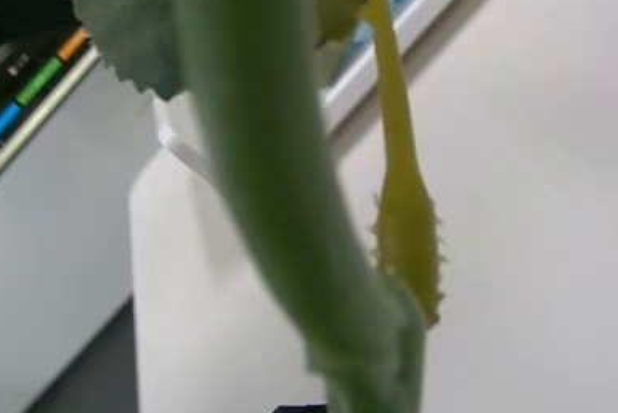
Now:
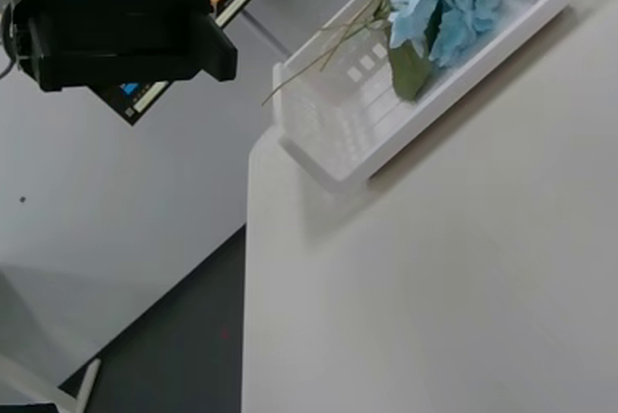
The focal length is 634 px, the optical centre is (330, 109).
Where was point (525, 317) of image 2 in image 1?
[551, 308]
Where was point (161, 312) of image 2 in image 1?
[42, 410]
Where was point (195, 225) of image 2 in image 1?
[75, 302]
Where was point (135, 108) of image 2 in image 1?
out of view
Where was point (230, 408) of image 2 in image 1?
out of view
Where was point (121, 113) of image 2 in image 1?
out of view
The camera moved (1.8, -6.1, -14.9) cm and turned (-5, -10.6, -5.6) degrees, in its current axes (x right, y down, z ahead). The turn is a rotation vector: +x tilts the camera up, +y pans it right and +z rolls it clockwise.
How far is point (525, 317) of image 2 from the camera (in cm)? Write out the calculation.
In image 1: (551, 308)
Lens distortion: small
Without the rotation = (551, 308) rotated by (5, 10.6, 5.6) degrees = (665, 290)
Shift in x = 665 - 525 = 140 px
Pixels from centre = 665 - 330 = 335 px
Depth = (focal length * move right - pixels from centre * move ahead) / shift = (634 * 1.8 - 335 * (-14.9)) / 140 = (1141.2 - (-4991.5)) / 140 = 6132.7 / 140 = 43.8 cm
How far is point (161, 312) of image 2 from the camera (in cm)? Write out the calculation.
In image 1: (42, 410)
Lens distortion: small
Without the rotation = (42, 410) rotated by (5, 10.6, 5.6) degrees = (159, 307)
Shift in y = 307 - 312 = -5 px, too small to triangulate
Estimated depth ≈ 293.1 cm
